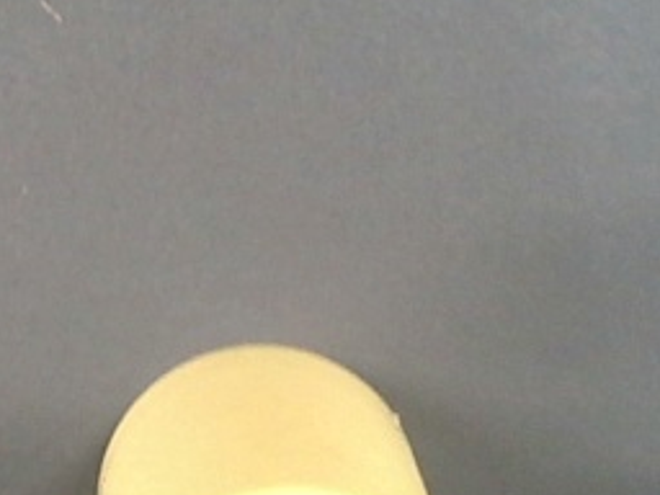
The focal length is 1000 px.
<question>For this image, determine the depth of the surface at (x=55, y=238). Report lengths in meters. Tell me briefly.</question>
<answer>0.222 m.</answer>
<question>Tell me how far into the scene the surface at (x=112, y=418) sits, measured from the camera. Report lengths in meters. Tell me briefly.</question>
<answer>Around 0.227 m.</answer>
<question>Could you estimate how far the surface at (x=650, y=357) is from the camera? Report lengths in meters. Tell me briefly.</question>
<answer>It's about 0.248 m away.</answer>
<question>Estimate the camera's range to the surface at (x=449, y=295). Report lengths in meters. Tell me briefly.</question>
<answer>It's 0.239 m away.</answer>
